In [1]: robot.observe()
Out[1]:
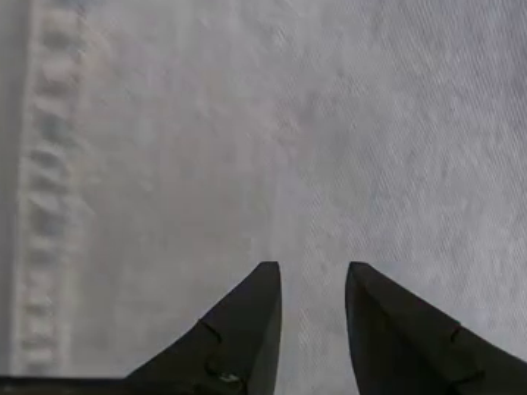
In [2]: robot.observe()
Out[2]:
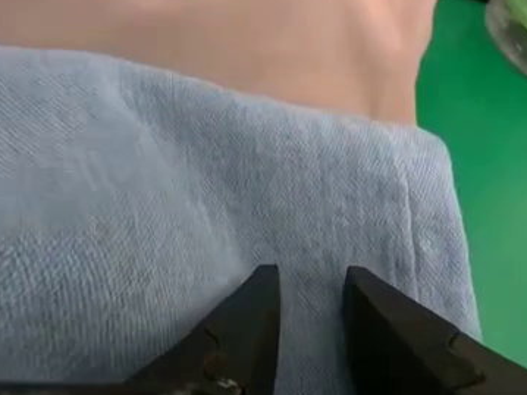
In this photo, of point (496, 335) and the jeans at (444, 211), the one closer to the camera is the jeans at (444, 211).
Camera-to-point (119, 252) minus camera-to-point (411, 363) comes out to 2.2 centimeters.
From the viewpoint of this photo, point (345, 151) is 11.4 centimeters away.
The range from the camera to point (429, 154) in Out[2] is 12.0 centimeters.
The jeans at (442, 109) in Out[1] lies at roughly 14.9 centimeters from the camera.
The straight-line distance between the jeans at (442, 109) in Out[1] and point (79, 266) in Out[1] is 12.2 centimeters.
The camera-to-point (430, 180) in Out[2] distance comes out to 11.7 centimeters.
